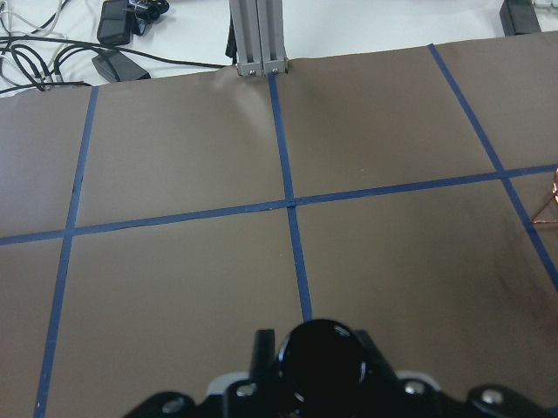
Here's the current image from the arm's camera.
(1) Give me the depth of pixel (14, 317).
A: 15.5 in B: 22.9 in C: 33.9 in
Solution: A
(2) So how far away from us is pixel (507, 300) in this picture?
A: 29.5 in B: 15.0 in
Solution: B
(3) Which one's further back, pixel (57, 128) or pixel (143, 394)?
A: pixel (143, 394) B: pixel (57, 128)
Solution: B
